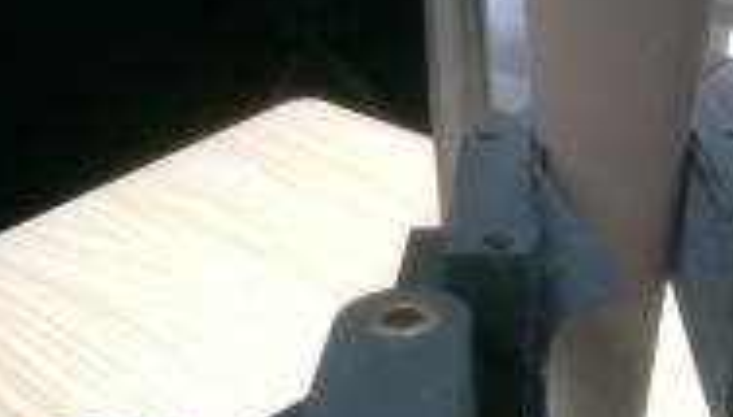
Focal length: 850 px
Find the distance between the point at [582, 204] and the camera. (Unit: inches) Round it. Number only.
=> 4
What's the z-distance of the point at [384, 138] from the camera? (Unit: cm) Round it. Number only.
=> 69
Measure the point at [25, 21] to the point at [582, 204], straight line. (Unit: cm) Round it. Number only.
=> 143
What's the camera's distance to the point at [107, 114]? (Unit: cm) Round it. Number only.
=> 156
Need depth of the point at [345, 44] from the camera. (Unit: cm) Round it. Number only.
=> 180
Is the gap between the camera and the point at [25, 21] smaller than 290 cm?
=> yes
